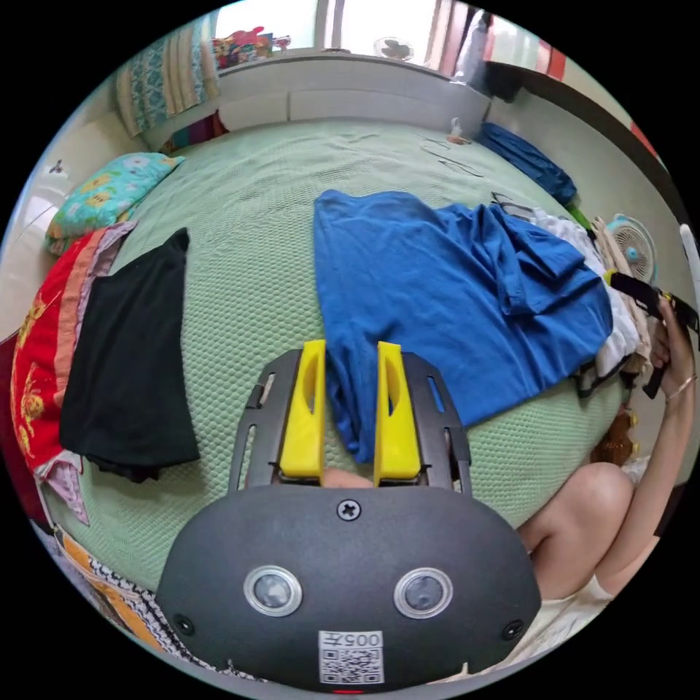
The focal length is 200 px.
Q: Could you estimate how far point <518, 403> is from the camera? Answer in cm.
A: 20.9 cm.
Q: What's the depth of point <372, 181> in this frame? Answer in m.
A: Looks like 0.348 m.
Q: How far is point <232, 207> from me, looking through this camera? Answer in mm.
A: The depth is 303 mm.
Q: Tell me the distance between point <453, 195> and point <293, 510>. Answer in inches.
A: Around 23.0 in, point to point.
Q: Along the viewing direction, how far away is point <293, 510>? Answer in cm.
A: Depth: 4.5 cm.
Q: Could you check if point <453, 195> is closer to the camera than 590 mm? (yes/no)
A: yes
